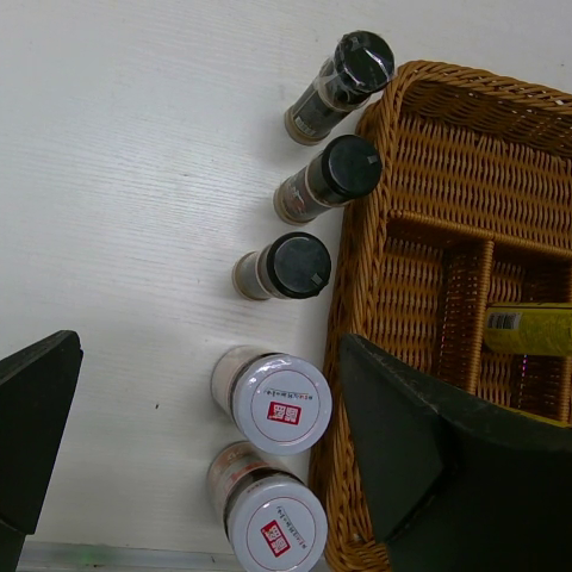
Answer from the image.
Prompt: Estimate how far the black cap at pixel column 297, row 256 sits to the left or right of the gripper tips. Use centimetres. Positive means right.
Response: 4.8

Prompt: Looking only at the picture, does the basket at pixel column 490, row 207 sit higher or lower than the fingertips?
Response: higher

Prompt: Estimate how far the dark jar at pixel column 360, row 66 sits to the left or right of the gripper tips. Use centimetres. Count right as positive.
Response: 9.0

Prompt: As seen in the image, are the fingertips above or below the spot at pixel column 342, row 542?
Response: above

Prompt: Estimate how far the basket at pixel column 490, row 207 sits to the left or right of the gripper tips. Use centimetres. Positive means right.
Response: 24.6

